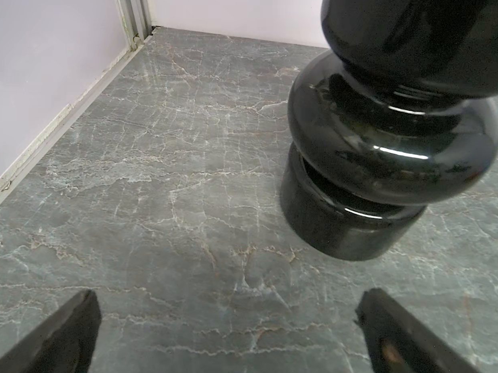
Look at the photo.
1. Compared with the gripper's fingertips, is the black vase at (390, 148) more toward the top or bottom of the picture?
Top.
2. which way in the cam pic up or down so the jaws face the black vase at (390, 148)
Up.
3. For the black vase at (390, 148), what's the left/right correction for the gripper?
Right by 7.8 cm.
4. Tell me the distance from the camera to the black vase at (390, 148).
12.6 cm.
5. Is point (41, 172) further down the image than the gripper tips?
No.
